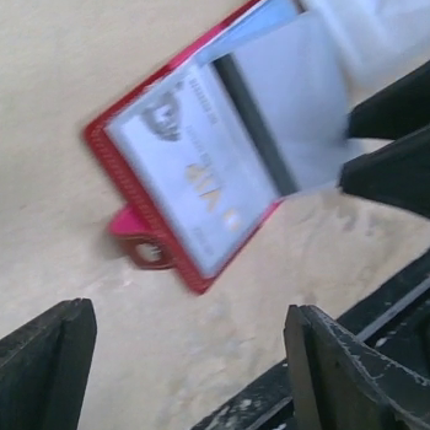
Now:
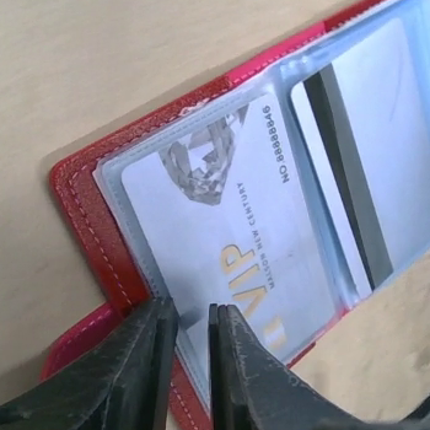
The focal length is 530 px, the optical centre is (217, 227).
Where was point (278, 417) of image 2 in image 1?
on the gripper
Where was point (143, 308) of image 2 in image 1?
moved
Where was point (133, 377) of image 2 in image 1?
on the gripper
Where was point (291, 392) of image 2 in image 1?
on the gripper
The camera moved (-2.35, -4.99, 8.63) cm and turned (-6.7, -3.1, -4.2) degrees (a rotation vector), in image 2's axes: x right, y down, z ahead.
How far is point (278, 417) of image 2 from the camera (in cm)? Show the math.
In image 1: it moves with the camera, so can't triangulate
Depth by eye ~ 7.2 cm
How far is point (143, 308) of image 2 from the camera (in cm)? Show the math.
In image 1: it moved, so can't triangulate
Depth by eye ~ 13.3 cm
